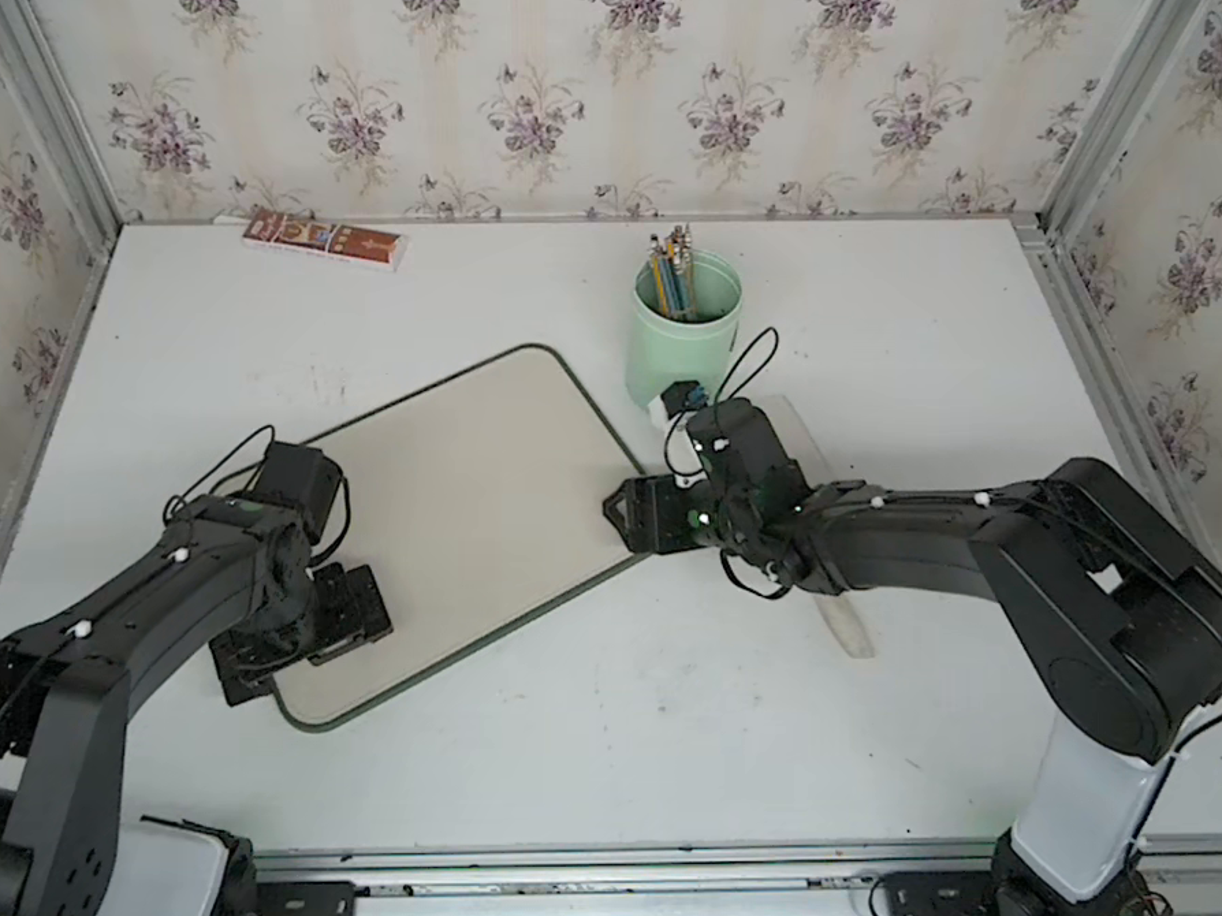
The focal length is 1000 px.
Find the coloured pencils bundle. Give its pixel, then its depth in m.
(671, 261), 0.953 m
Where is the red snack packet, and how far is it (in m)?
(345, 242), 1.200 m
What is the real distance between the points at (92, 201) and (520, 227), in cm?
51.7
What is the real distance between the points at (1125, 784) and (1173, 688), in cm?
9.7
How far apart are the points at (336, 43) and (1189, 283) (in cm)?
94.8
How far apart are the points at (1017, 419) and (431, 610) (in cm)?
63.1
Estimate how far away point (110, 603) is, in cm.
51.9
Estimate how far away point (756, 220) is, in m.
1.278
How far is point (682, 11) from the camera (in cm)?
107.4
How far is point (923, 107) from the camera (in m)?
1.164
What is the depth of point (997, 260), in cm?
121.1
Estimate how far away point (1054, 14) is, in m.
1.075
